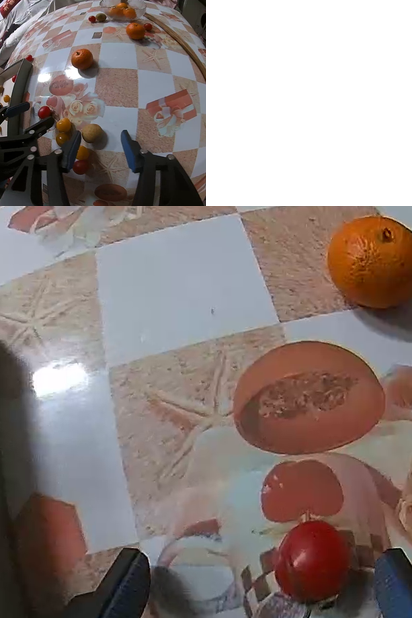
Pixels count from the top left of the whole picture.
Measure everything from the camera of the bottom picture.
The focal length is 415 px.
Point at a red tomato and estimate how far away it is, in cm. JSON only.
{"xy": [312, 559], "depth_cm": 11.0}
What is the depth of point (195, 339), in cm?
14.6
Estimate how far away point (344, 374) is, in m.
0.144
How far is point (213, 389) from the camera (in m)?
0.141
